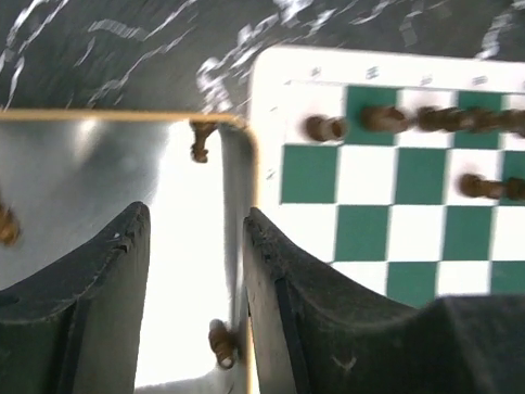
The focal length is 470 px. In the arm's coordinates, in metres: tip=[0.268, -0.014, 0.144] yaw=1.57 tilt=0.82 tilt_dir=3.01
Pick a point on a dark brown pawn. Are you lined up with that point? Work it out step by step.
Dark brown pawn: at (325, 129)
Spot straight below the gripper: (167, 177)
Gap right in the image: about 0.092 m
Gap up in the image: about 0.028 m
Image right, in the arm's axes = (cos(yaw), sin(yaw)) = (cos(1.57), sin(1.57)) = (0.001, 1.000)
Image up, in the arm's axes = (-sin(yaw), cos(yaw)) = (-1.000, 0.001)
Move = gap right * image right + gap up * image up = 0.092 * (0.001, 1.000) + 0.028 * (-1.000, 0.001) = (-0.028, 0.092) m
Target = tip + move = (0.268, -0.014) + (-0.028, 0.092) = (0.240, 0.078) m
Distance to move = sqrt((-0.028)^2 + 0.092^2) = 0.096 m
Lined up (within 0.02 m)? 0.096 >= 0.02, so no
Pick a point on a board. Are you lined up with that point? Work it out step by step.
Board: at (360, 197)
Spot straight below the gripper: (167, 177)
Gap right in the image: about 0.121 m
Gap up in the image: about -0.015 m
Image right, in the arm's axes = (cos(yaw), sin(yaw)) = (cos(1.57), sin(1.57)) = (0.001, 1.000)
Image up, in the arm's axes = (-sin(yaw), cos(yaw)) = (-1.000, 0.001)
Move = gap right * image right + gap up * image up = 0.121 * (0.001, 1.000) + (-0.015) * (-1.000, 0.001) = (0.015, 0.121) m
Target = tip + move = (0.268, -0.014) + (0.015, 0.121) = (0.283, 0.107) m
Distance to move = sqrt(0.015^2 + 0.121^2) = 0.122 m
Lined up (within 0.02 m)? 0.122 >= 0.02, so no
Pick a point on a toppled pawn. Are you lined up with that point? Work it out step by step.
Toppled pawn: at (478, 188)
Spot straight below the gripper: (167, 177)
Gap right in the image: about 0.199 m
Gap up in the image: about -0.010 m
Image right, in the arm's axes = (cos(yaw), sin(yaw)) = (cos(1.57), sin(1.57)) = (0.001, 1.000)
Image up, in the arm's axes = (-sin(yaw), cos(yaw)) = (-1.000, 0.001)
Move = gap right * image right + gap up * image up = 0.199 * (0.001, 1.000) + (-0.010) * (-1.000, 0.001) = (0.010, 0.199) m
Target = tip + move = (0.268, -0.014) + (0.010, 0.199) = (0.278, 0.185) m
Distance to move = sqrt(0.010^2 + 0.199^2) = 0.199 m
Lined up (within 0.02 m)? 0.199 >= 0.02, so no
